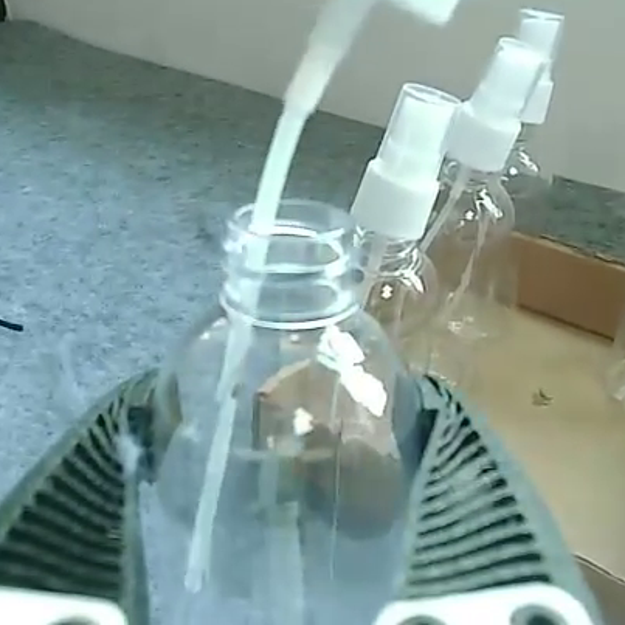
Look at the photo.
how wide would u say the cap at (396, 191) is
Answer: 1.7cm.
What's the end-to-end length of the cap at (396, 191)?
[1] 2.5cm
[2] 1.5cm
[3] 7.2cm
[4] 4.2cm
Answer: [4] 4.2cm
